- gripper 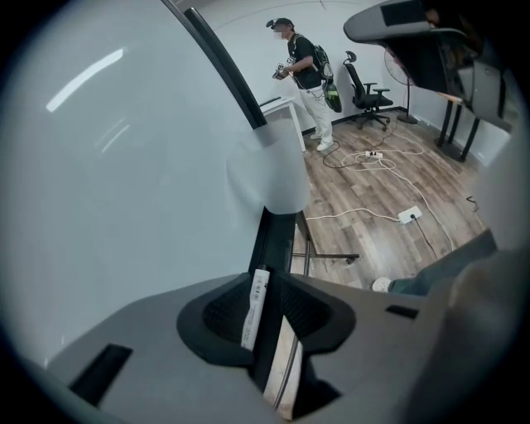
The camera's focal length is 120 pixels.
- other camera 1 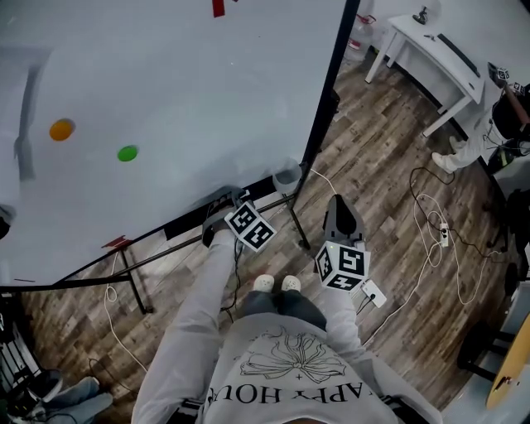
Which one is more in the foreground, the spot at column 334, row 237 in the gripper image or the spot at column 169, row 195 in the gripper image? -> The spot at column 169, row 195 in the gripper image
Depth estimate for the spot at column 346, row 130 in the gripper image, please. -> 1.667 metres
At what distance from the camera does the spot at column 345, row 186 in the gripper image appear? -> 1.136 metres
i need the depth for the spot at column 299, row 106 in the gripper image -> 1.690 metres
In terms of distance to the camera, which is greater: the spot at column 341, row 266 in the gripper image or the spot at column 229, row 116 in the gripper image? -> The spot at column 341, row 266 in the gripper image
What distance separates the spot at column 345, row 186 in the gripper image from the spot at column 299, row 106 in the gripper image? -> 1.625 metres
